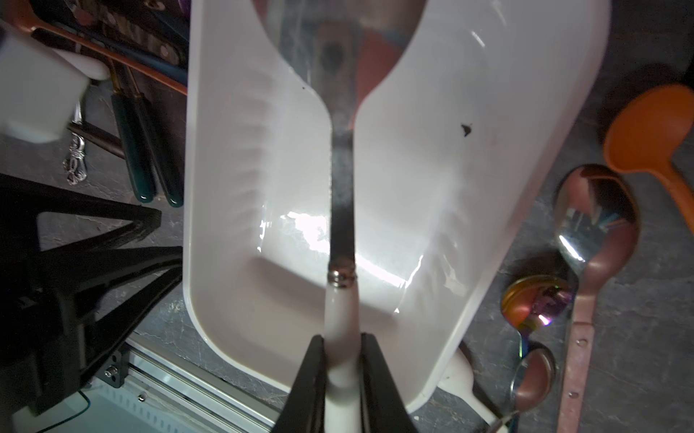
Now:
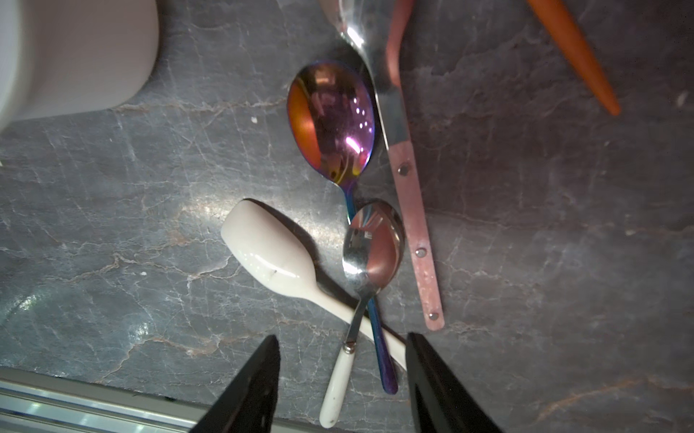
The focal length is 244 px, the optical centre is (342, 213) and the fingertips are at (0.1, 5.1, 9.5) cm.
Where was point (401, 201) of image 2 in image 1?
[570, 359]
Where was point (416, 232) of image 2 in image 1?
[575, 382]
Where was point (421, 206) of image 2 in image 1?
[586, 367]
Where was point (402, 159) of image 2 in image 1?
[582, 335]
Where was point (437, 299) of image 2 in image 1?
[575, 429]
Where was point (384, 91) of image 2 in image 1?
[584, 295]
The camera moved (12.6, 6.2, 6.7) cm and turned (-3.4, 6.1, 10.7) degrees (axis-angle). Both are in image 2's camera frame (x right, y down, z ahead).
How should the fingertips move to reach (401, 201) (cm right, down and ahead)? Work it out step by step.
Match in image 1: (570, 359)
Lens distortion: small
Corrected for the turn = (570, 359) rotated by (3.4, -6.1, -10.7) degrees = (539, 291)
Parallax in x = 539 − 401 = 138 px
Pixels from centre = 539 − 342 = 197 px
Depth = (focal length × move right − pixels from centre × move ahead) ÷ parallax = (244 × 12.6 − 197 × 6.7) ÷ 138 = (3074.4 − 1319.9) ÷ 138 = 1754.5 ÷ 138 = 12.7 cm
Right of the camera = (x − centre x) × depth ÷ focal length = (401 − 342) × 12.7 ÷ 244 = 3.1 cm
Down from the camera = (y − centre y) × depth ÷ focal length = (201 − 213) × 12.7 ÷ 244 = -0.6 cm
Offset = (right, down, depth) − fingertips = (3.1, -0.6, 12.7) − (0.1, 5.1, 9.5) = (3.0, -5.7, 3.2) cm
Between the fingers? no
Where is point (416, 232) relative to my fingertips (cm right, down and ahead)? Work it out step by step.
Match in image 1: (575, 382)
Lens distortion: small
Corrected for the turn = (575, 382) rotated by (3.4, -6.1, -10.7) degrees = (546, 310)
Parallax in x = 546 − 416 = 130 px
Pixels from centre = 546 − 342 = 204 px
Depth = (focal length × move right − pixels from centre × move ahead) ÷ parallax = (244 × 12.6 − 204 × 6.7) ÷ 130 = (3074.4 − 1366.8) ÷ 130 = 1707.6 ÷ 130 = 13.1 cm
Right of the camera = (x − centre x) × depth ÷ focal length = (416 − 342) × 13.1 ÷ 244 = 4.0 cm
Down from the camera = (y − centre y) × depth ÷ focal length = (232 − 213) × 13.1 ÷ 244 = 1.0 cm
Offset = (right, down, depth) − fingertips = (4.0, 1.0, 13.1) − (0.1, 5.1, 9.5) = (3.9, -4.1, 3.6) cm
Between the fingers? no
